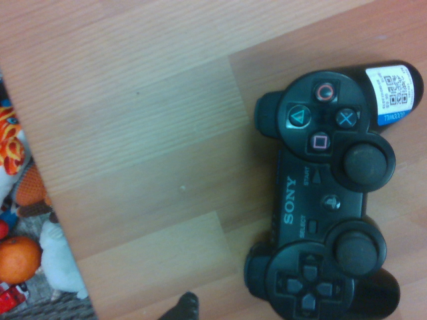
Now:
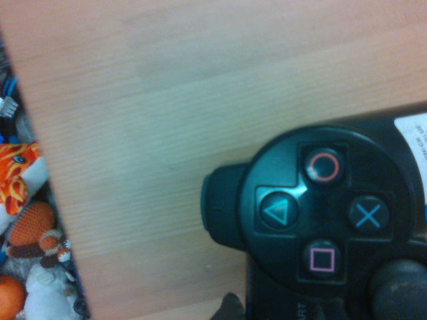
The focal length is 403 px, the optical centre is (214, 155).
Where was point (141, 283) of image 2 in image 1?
[123, 207]
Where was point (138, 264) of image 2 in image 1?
[118, 189]
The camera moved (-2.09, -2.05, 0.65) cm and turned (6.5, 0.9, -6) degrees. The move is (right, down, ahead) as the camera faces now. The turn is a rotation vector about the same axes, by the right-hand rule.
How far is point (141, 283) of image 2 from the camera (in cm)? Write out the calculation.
Same point in image 1: (123, 207)
Lens distortion: small
Without the rotation = (123, 207) rotated by (-6.5, -0.9, 6) degrees = (107, 244)
Shift in y = 244 − 283 = -39 px
Pixels from centre = 244 − 155 = 89 px
Depth = (focal length × move down − pixels from centre × move ahead) ÷ shift = (403 × (-2.05) − 89 × 0.65) ÷ (-39) = (-826.15 − 57.85) ÷ (-39) = -884 ÷ (-39) = 22.7 cm
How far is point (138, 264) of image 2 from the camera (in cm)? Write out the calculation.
Same point in image 1: (118, 189)
Lens distortion: small
Without the rotation = (118, 189) rotated by (-6.5, -0.9, 6) degrees = (104, 225)
Shift in y = 225 − 264 = -39 px
Pixels from centre = 225 − 155 = 70 px
Depth = (focal length × move down − pixels from centre × move ahead) ÷ shift = (403 × (-2.05) − 70 × 0.65) ÷ (-39) = (-826.15 − 45.5) ÷ (-39) = -871.65 ÷ (-39) = 22.3 cm
